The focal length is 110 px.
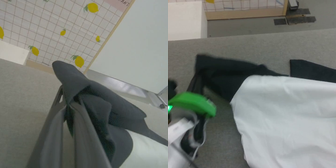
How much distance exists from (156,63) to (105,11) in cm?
84.7

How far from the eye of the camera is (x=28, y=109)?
21.0 centimetres

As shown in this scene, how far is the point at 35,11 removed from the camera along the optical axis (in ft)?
1.901

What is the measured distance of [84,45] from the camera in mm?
767

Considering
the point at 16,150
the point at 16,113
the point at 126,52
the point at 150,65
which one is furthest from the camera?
the point at 150,65

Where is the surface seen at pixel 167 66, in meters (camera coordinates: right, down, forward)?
(0.843, -0.177, 1.301)

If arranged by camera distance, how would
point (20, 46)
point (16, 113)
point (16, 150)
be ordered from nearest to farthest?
point (16, 150) → point (16, 113) → point (20, 46)

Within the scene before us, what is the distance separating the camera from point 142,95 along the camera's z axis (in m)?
1.523

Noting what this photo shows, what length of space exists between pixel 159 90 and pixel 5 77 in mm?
1697

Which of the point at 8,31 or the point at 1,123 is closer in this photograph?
the point at 1,123

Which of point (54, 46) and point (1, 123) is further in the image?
point (54, 46)

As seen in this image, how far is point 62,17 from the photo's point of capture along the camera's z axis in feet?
2.067

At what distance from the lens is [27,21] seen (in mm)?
600

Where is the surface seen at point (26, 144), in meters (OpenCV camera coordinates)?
(-0.088, 0.094, 0.167)

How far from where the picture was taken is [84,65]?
869mm

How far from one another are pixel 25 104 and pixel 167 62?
1.424m

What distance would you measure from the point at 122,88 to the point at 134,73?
0.206 m

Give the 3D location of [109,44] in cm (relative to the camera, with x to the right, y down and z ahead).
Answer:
(21.3, -33.3, 99.7)

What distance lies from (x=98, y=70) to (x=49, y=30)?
634 mm

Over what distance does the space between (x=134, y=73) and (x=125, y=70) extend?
0.124 meters

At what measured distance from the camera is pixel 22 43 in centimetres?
67.8

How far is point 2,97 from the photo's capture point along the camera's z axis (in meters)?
0.197

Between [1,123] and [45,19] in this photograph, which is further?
[45,19]
